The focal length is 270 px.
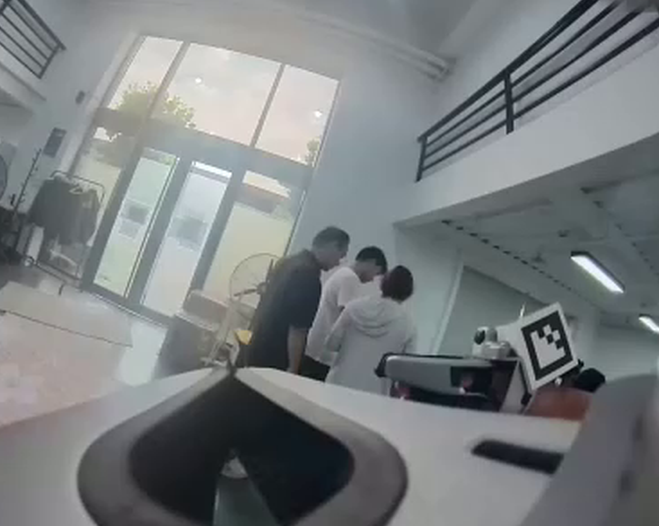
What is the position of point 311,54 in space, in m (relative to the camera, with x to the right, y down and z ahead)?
(-0.057, -3.147, 3.506)

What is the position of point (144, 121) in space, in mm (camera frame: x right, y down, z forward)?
(-2609, -2144, 2989)

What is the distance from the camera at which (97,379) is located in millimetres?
574

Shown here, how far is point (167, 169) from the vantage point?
3.137m

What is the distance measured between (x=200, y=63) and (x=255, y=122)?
1450mm

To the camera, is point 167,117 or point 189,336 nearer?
point 189,336

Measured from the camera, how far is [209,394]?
0.086 m

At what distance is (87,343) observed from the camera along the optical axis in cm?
174.7

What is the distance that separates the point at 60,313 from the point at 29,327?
0.580 meters

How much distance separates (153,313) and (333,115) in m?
3.729

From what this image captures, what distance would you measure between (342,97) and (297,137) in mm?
876

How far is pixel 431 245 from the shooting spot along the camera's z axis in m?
3.818

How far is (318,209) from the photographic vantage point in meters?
3.425

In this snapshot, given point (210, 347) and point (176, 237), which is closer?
point (210, 347)

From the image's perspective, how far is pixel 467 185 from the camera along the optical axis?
258.7 centimetres

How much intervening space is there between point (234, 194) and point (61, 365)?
3.183 m

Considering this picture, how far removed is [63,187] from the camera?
222.1 cm

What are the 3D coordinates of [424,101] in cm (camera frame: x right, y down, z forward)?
(159.8, -238.2, 388.3)

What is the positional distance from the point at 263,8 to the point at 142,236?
3.894 m

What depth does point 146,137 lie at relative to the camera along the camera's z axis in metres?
3.015

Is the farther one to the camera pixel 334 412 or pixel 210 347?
pixel 210 347
